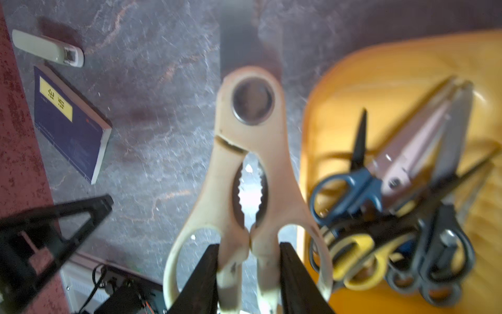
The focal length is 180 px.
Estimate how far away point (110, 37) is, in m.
0.272
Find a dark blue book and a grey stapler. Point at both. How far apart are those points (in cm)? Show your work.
Dark blue book: at (70, 122), depth ≈ 32.7 cm
Grey stapler: at (49, 49), depth ≈ 27.0 cm
Offset in the image plane ≈ 9.8 cm
Depth offset = 32.7 − 27.0 = 5.7 cm
Distance = √(offset in the image plane² + depth offset²) = √(9.8² + 5.7²) = 11.3 cm
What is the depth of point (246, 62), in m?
0.213
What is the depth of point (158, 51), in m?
0.249
